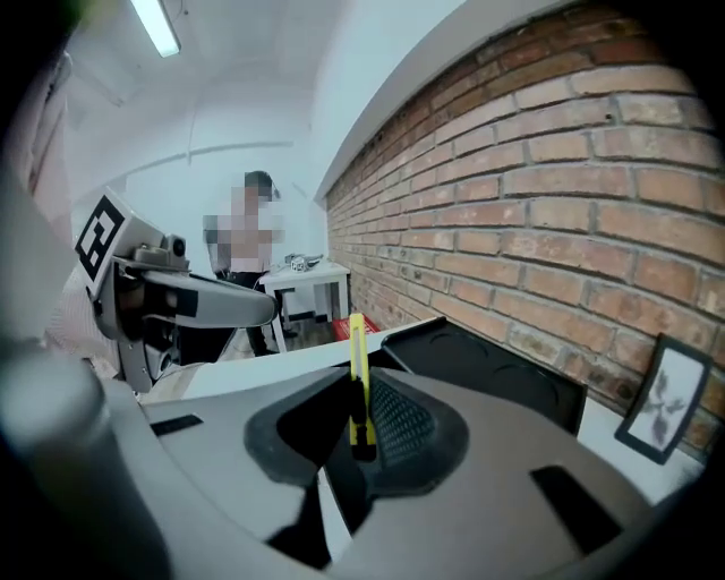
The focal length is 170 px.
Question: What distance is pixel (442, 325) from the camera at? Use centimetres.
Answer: 27.2 centimetres.

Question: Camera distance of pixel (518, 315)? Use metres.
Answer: 0.262 metres.

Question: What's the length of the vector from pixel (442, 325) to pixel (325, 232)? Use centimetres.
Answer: 174.1 centimetres.

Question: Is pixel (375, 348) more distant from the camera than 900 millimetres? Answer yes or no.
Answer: No.

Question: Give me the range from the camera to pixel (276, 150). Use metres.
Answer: 1.469 metres.

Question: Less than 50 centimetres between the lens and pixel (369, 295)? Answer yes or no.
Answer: No.

